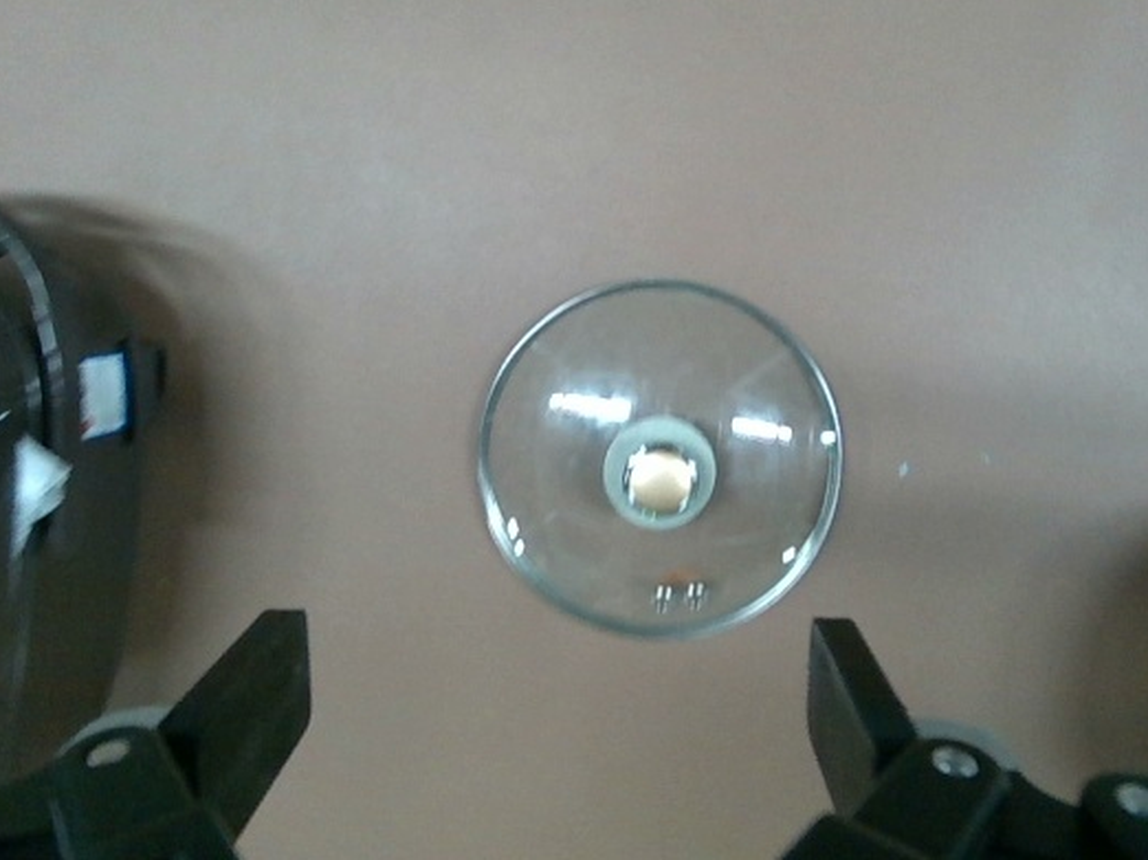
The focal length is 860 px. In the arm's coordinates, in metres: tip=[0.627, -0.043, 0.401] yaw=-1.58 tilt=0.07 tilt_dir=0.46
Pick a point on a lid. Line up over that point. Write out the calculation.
Lid: pixel (663, 430)
Spot straight below the gripper: (620, 420)
Offset right in the image ≈ 0.028 m
Offset up in the image ≈ -0.003 m
Image right, in the arm's axes = (cos(yaw), sin(yaw)) = (cos(-1.58), sin(-1.58)) = (-0.009, -1.000)
Image up, in the arm's axes = (-sin(yaw), cos(yaw)) = (1.000, -0.009)
Move = offset right × image right + offset up × image up = 0.028 × (-0.009, -1.000) + (-0.003) × (1.000, -0.009) = (-0.003, -0.028) m
Target = tip + move = (0.627, -0.043) + (-0.003, -0.028) = (0.624, -0.071) m
Length of the move = √((-0.003)² + (-0.028)²) = 0.028 m
Lined up to begin with (within 0.02 m)? 0.028 ≥ 0.02, so no
